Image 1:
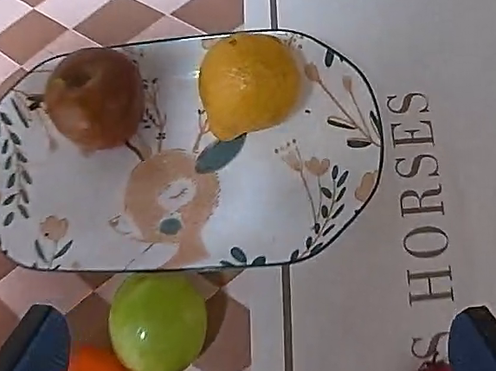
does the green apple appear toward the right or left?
left
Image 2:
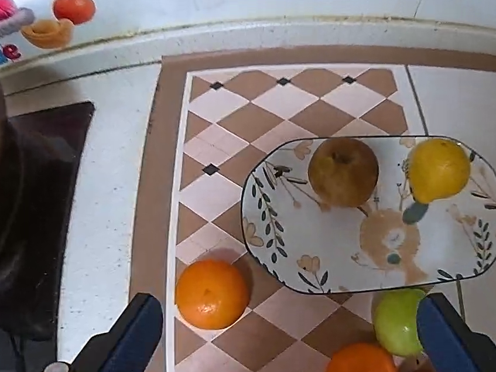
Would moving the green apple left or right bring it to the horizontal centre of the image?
left
